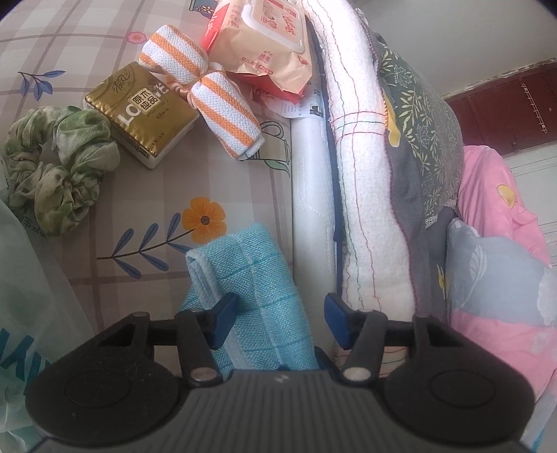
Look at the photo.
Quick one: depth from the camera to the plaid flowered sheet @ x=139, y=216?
The picture puts the plaid flowered sheet @ x=139, y=216 at a depth of 15.7 centimeters.

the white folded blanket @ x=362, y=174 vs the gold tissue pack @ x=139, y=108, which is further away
Between the white folded blanket @ x=362, y=174 and the gold tissue pack @ x=139, y=108, the one lying at greater depth is the white folded blanket.

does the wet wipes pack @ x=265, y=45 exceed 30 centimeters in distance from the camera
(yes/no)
no

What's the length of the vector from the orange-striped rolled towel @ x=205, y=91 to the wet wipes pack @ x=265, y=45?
The Euclidean distance from the orange-striped rolled towel @ x=205, y=91 to the wet wipes pack @ x=265, y=45 measures 8.5 centimeters.

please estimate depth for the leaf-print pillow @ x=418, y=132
Along the camera's viewing axis, the leaf-print pillow @ x=418, y=132 is 28.3 centimeters out.

